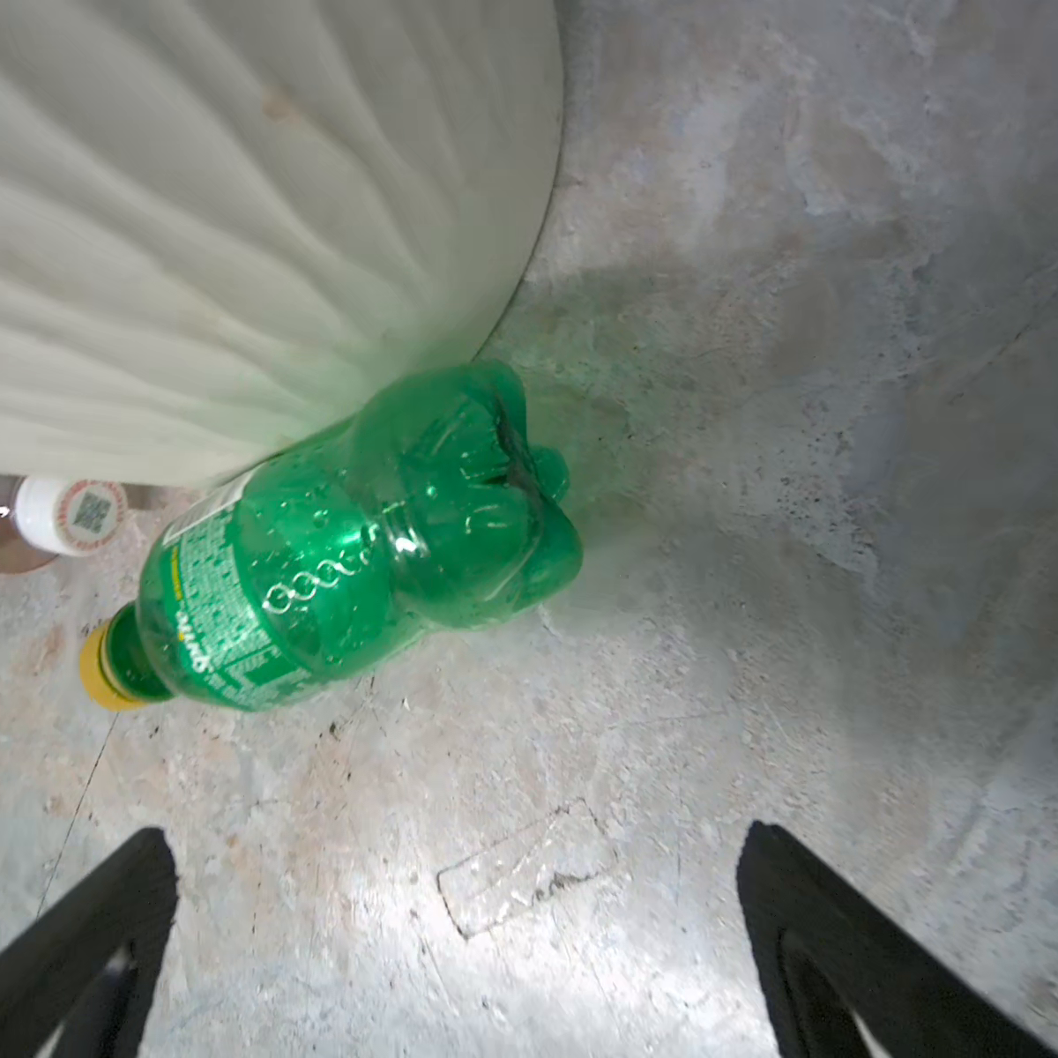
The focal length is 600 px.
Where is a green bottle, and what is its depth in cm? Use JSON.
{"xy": [398, 526], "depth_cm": 12.6}
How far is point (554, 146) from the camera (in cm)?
17.3
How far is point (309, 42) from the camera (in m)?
0.085
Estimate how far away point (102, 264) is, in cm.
8.6
